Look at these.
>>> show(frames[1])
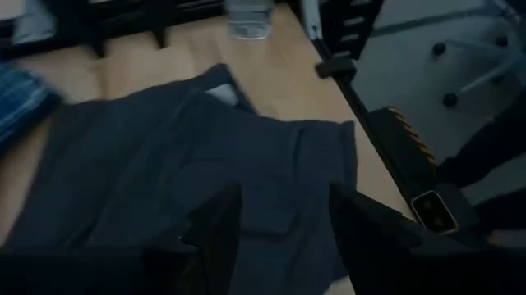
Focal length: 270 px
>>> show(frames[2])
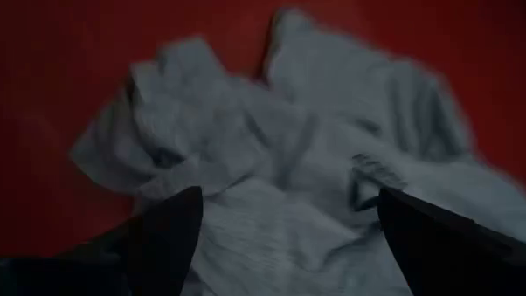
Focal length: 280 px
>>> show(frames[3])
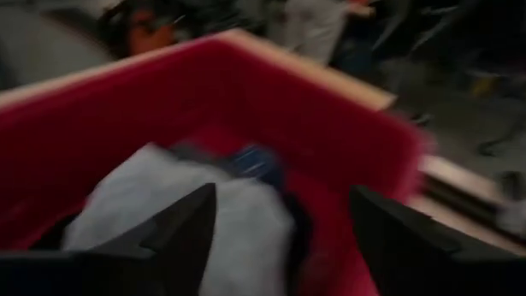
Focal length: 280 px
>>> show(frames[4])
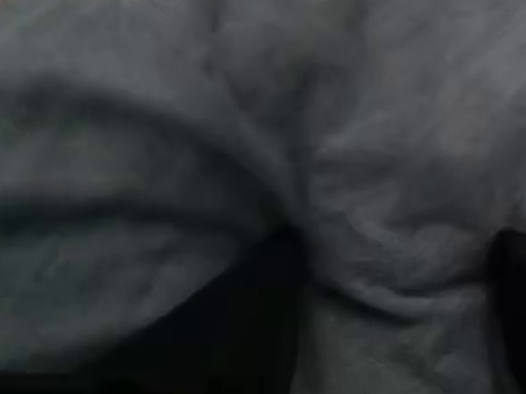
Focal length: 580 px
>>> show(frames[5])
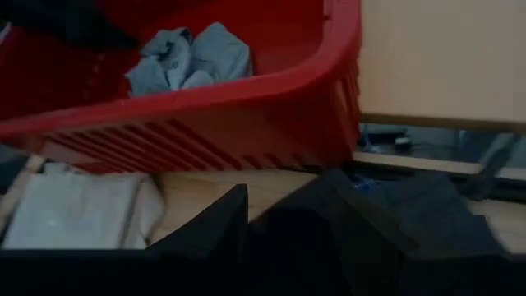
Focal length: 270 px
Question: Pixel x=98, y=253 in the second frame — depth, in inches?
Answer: 2.4 inches

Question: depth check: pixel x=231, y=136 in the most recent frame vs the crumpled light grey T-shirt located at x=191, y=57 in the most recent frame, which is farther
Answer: the crumpled light grey T-shirt located at x=191, y=57 in the most recent frame

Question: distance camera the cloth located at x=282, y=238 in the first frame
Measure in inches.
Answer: 9.6 inches

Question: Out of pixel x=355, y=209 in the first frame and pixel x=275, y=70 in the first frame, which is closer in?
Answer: pixel x=355, y=209 in the first frame

